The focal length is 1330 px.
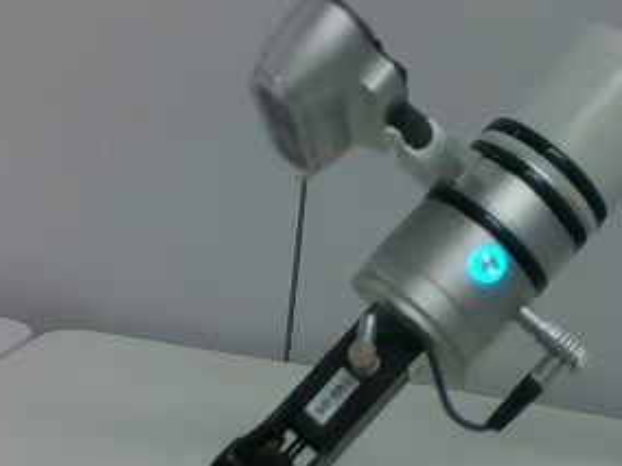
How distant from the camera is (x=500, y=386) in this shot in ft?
2.840

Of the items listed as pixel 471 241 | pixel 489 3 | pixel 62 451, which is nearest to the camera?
pixel 471 241

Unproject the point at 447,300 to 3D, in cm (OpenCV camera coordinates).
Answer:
(4.9, 2.4, 47.5)

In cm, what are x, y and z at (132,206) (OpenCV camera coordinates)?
(-11.9, -1.7, 89.5)

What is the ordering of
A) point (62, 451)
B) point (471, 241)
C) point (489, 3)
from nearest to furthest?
1. point (471, 241)
2. point (62, 451)
3. point (489, 3)

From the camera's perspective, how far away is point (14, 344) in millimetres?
850

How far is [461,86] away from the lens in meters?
0.845

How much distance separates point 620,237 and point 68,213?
36.2 cm

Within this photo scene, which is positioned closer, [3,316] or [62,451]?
[62,451]

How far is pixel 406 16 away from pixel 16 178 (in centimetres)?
28.0

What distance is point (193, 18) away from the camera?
86.3cm

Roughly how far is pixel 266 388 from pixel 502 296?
0.361m

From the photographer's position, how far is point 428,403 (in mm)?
828

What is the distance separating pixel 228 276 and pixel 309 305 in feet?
0.189

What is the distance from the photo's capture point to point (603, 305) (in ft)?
2.775

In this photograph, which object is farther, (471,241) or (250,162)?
(250,162)

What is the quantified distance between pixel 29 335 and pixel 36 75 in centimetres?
17.0

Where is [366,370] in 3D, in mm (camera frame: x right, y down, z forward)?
(20, 50, 477)

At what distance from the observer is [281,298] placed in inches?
35.11

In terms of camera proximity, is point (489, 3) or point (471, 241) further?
point (489, 3)

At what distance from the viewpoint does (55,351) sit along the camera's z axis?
2.785ft

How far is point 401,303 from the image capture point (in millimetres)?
475

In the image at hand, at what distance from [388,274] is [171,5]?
0.429m
